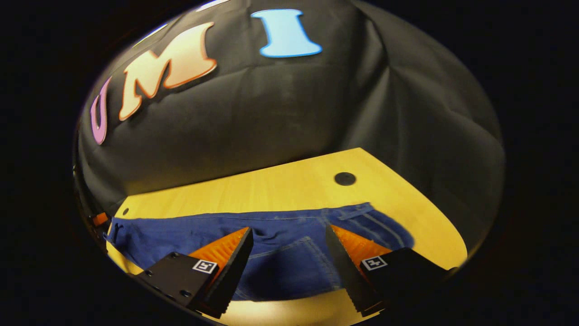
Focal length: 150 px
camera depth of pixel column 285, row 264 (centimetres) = 15.4
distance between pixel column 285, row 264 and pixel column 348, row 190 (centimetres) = 21.9
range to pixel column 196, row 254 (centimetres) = 7.3
